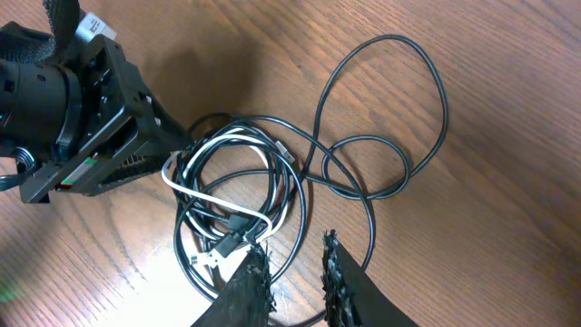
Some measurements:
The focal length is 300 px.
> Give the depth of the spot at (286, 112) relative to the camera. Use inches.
Approximately 11.9in.
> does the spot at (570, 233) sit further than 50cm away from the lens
No
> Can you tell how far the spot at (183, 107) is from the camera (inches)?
Approximately 12.2in.
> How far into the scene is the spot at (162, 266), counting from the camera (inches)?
Looks like 10.9in.
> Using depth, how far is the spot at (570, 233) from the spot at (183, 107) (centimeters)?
It comes to 38.7cm.
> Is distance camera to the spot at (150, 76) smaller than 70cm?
Yes
